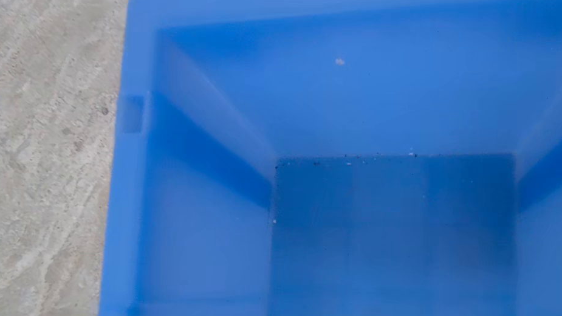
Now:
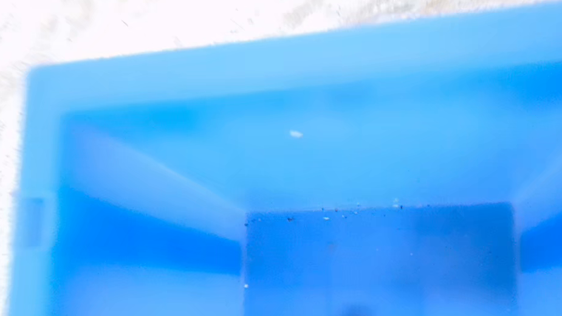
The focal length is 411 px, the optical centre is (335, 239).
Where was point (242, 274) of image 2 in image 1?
[273, 206]
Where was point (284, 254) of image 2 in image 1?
[310, 190]
